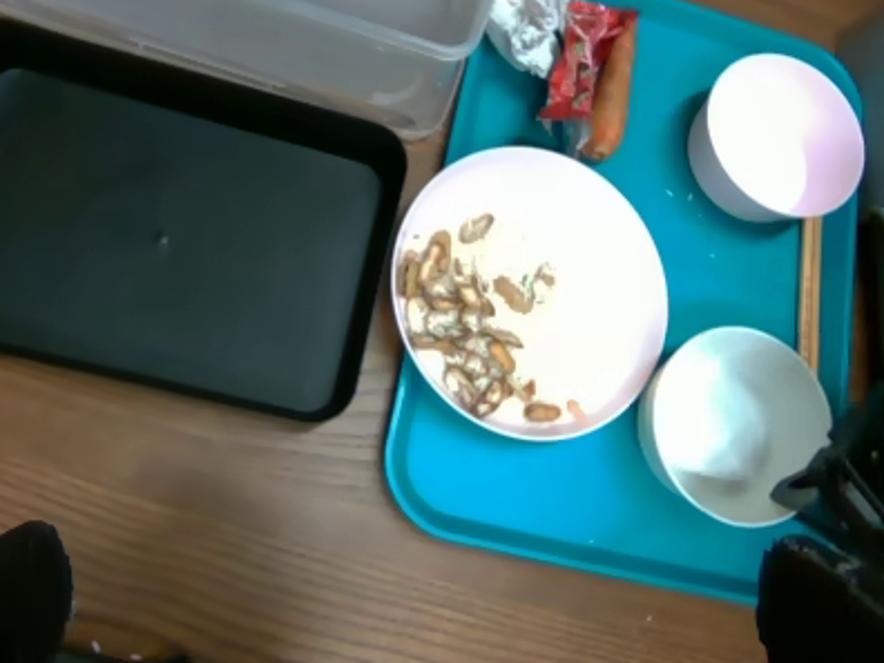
Query: Stitching this image onto the left end of a panorama, would the white bowl at x=735, y=387 sit nearer the stitch line than the far edge?
(1) yes
(2) no
Result: (1)
Query: A person stands in front of the camera, facing it. Which of their hands, left or right, is farther from the black tray at x=135, y=217?
(1) left
(2) right
Result: (1)
Query: Which side should I shove the white bowl at x=735, y=387 from, left or right, so it slides out of the frame across the more distant side edge?
(1) right
(2) left
Result: (1)
